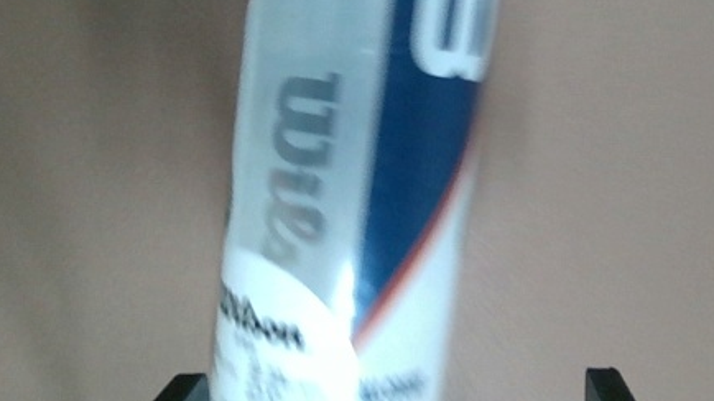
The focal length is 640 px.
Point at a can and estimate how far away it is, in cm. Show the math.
Position in the image: (357, 232)
Opposite edges: (230, 194), (464, 218)
Size in the image = sqrt((464 - 230)^2 + (218 - 194)^2) = 235 px
Actual size ≈ 6.2 cm
Distance from the camera = focal length * actual size / size in the image = 640 * 6.2 / 235 = 16.9 cm
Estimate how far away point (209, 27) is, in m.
0.227
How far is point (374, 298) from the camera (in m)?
0.159
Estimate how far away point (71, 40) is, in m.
0.221
